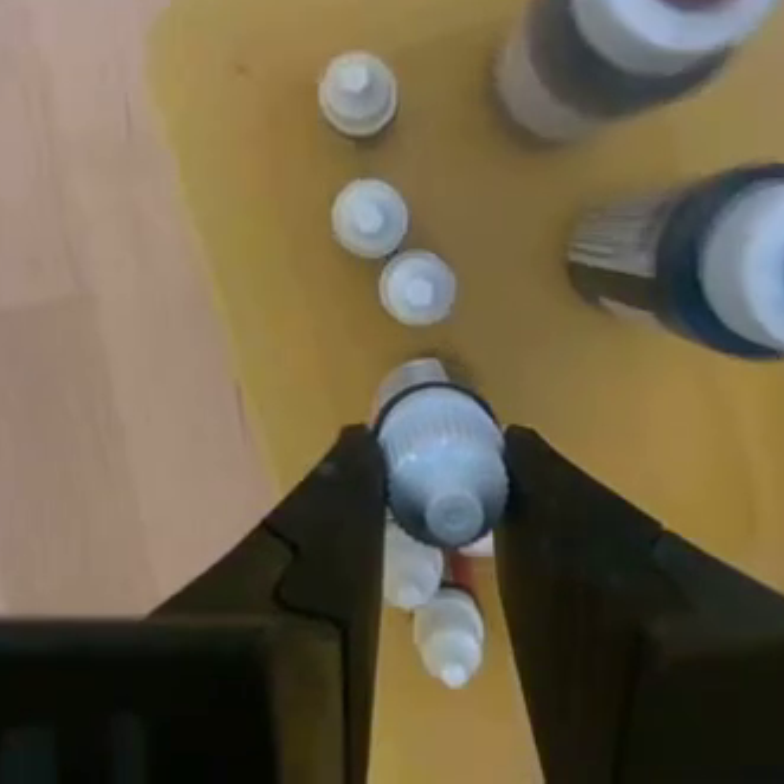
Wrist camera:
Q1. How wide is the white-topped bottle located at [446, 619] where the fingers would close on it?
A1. 17 mm

